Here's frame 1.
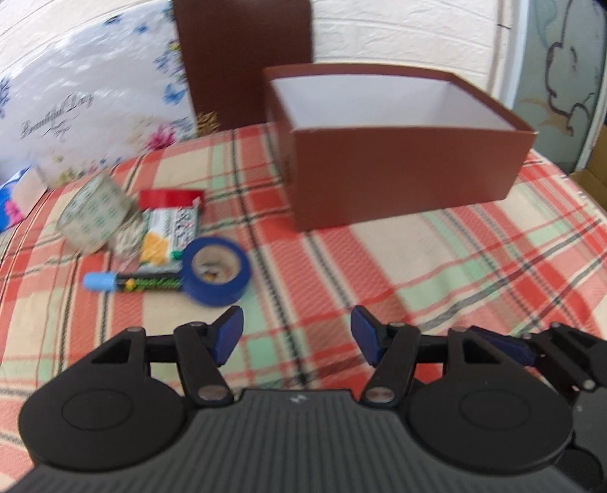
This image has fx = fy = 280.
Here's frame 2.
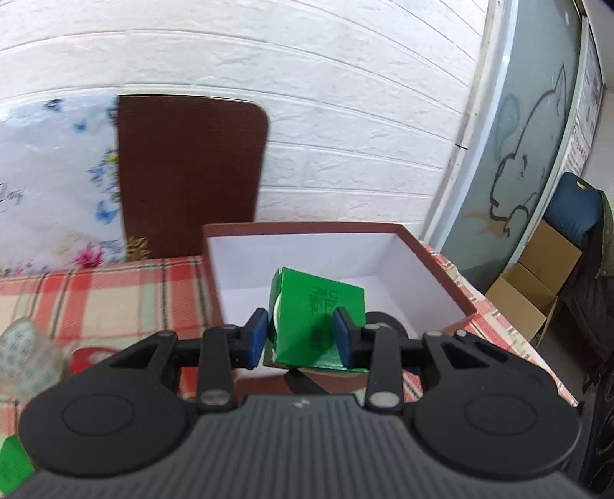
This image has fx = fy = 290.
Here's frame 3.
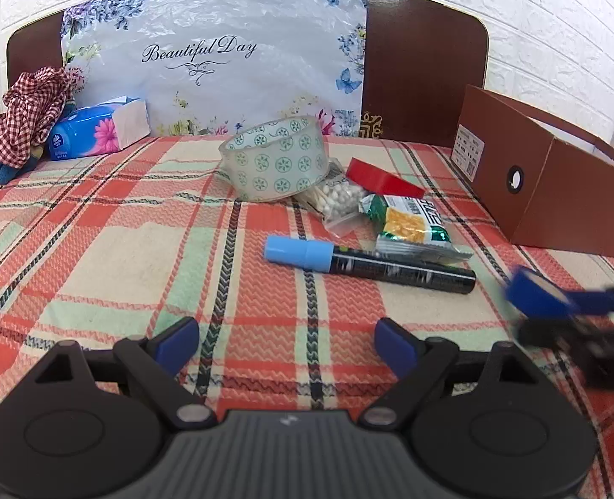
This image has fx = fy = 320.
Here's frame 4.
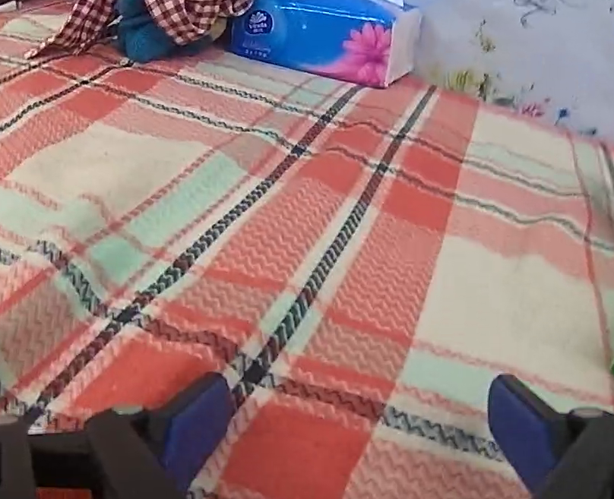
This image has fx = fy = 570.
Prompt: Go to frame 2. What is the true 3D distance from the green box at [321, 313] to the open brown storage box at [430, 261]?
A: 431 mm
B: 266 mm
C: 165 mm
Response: B

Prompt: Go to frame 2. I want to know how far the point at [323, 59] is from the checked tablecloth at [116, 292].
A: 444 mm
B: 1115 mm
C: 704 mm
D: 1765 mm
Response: A

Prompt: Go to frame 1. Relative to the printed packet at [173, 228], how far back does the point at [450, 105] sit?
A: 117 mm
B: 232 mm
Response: A

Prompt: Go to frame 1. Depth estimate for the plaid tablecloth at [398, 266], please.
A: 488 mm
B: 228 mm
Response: B

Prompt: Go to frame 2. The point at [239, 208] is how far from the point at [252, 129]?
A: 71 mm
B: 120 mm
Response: B

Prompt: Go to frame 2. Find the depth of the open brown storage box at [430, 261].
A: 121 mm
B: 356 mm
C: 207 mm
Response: B

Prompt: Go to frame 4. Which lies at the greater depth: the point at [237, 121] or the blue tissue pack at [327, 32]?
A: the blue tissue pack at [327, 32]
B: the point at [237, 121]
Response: A

